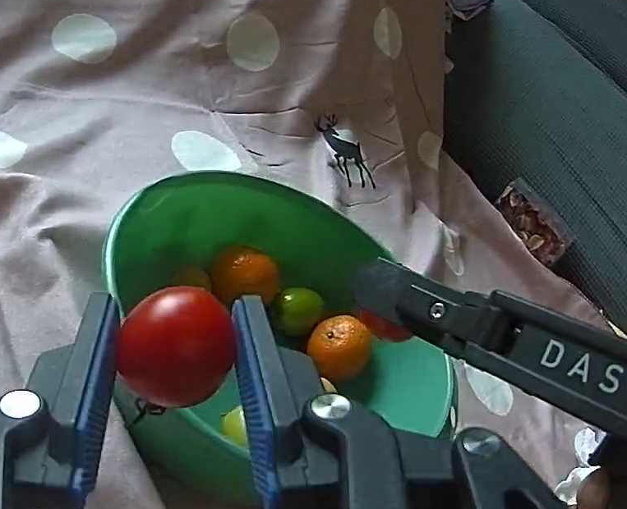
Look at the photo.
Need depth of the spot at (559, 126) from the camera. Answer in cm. 71.8 centimeters
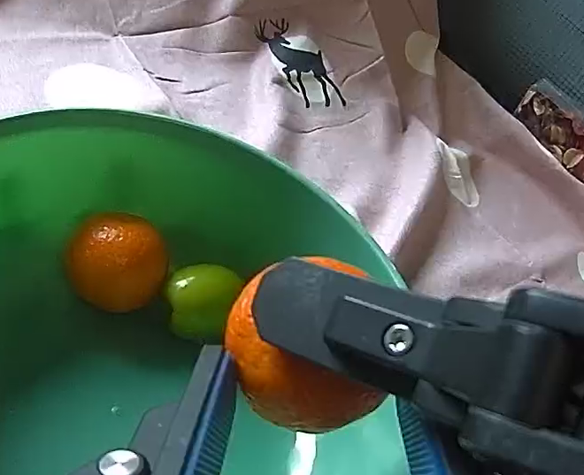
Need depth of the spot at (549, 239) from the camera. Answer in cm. 47.9 centimeters
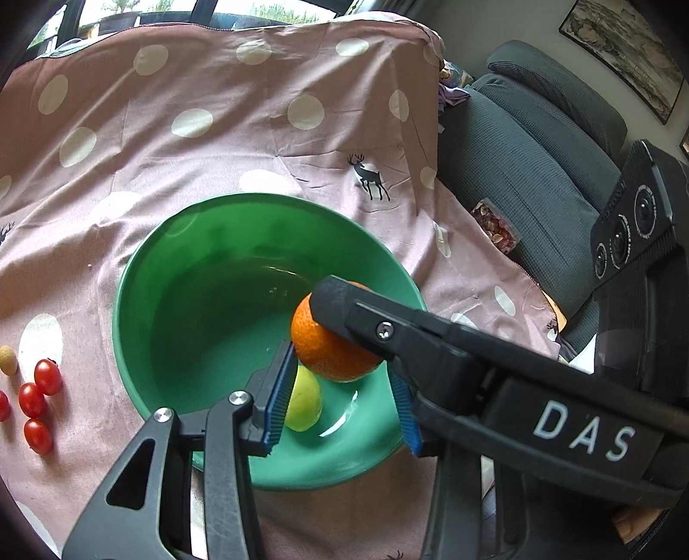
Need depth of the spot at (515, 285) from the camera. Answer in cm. 48.7 centimeters
